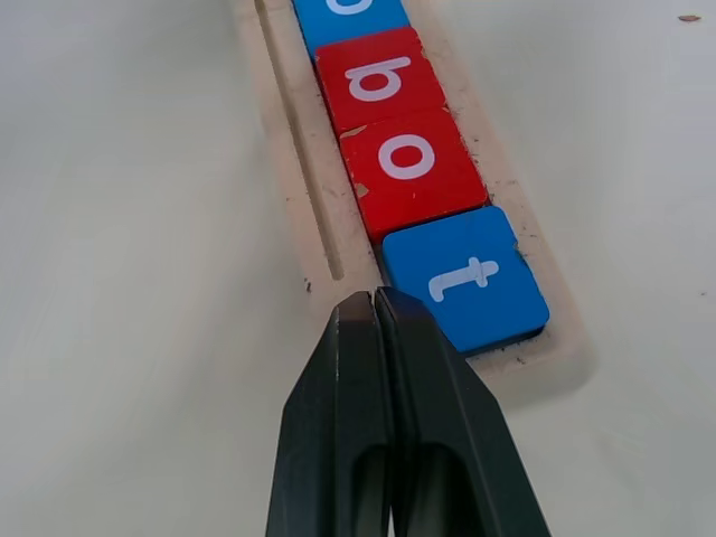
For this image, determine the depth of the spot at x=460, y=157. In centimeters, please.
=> 11.3 cm.
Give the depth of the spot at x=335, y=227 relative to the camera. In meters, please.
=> 0.114 m.
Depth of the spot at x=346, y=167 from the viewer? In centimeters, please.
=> 11.8 cm.
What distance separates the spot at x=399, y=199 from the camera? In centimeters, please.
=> 11.0 cm.
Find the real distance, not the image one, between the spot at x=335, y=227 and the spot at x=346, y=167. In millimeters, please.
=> 17 mm.
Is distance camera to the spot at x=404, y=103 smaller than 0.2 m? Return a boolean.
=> True
